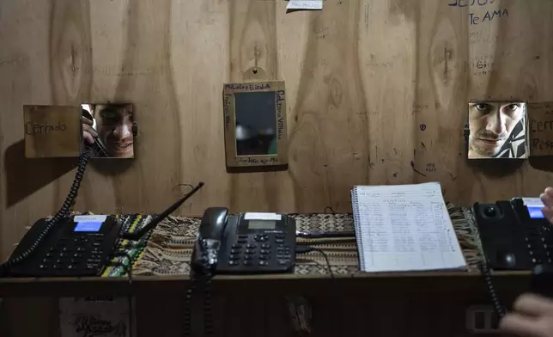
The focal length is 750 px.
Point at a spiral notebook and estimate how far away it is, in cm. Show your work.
Location: (404, 229)
Edge pixels: (352, 206), (464, 257)
Size in pixels = sqrt((464 - 352)^2 + (257 - 206)^2) = 123 px
Real size: about 24.0 cm
Distance from the camera = focal length * real size / size in pixels = 750 * 24.0 / 123 = 146.3 cm
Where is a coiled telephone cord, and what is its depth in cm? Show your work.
Location: (492, 290)
Edge pixels: (482, 261), (501, 317)
Size in pixels = sqrt((501 - 482)^2 + (317 - 261)^2) = 59 px
Real size: about 10.8 cm
Distance from the camera = focal length * real size / size in pixels = 750 * 10.8 / 59 = 137.3 cm
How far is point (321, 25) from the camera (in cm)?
164.4
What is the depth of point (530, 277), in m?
1.358
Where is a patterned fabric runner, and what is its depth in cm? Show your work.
Location: (314, 263)
Edge pixels: (108, 273), (477, 237)
Size in pixels = sqrt((477 - 108)^2 + (273 - 237)^2) = 371 px
Real size: about 73.8 cm
Distance from the camera = focal length * real size / size in pixels = 750 * 73.8 / 371 = 149.2 cm
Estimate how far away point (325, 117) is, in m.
1.667
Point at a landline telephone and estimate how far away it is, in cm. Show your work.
Location: (245, 242)
Edge pixels: (194, 244), (294, 242)
Size in pixels = sqrt((294 - 194)^2 + (244 - 242)^2) = 100 px
Real size: about 19.4 cm
Distance from the camera = focal length * real size / size in pixels = 750 * 19.4 / 100 = 145.5 cm
